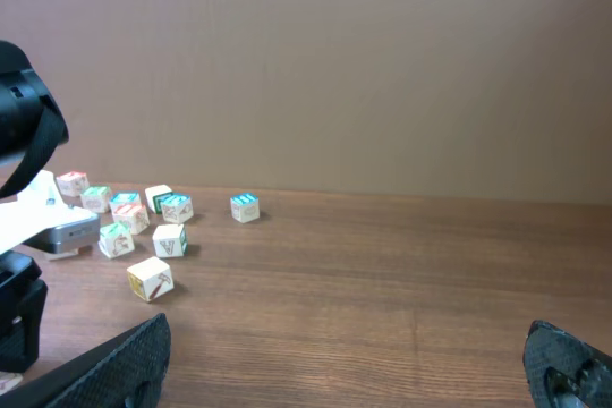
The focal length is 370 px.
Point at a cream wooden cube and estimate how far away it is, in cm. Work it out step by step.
Pixel: (130, 214)
Edges: (122, 206), (144, 228)
Size in pixels = √((144 - 122)² + (228 - 206)²) = 31 px
Physical size ≈ 4.0 cm
Depth = focal length × physical size / size in pixels = 370 × 4.0 / 31 = 47.7 cm
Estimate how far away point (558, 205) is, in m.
0.64
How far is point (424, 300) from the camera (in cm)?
39.3
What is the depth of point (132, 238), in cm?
44.9
